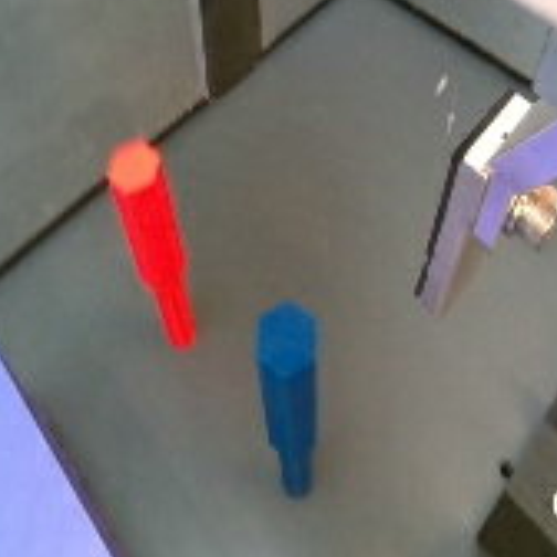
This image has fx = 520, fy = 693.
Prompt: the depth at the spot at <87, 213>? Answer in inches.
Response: About 13.5 inches.

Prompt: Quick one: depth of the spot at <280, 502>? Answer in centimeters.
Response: About 25.1 centimeters.

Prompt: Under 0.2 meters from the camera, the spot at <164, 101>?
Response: No.

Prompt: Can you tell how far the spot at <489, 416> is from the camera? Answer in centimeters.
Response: About 26.4 centimeters.

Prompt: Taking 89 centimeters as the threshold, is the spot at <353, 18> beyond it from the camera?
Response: No.

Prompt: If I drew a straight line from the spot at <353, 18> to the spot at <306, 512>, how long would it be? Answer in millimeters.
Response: About 306 millimeters.

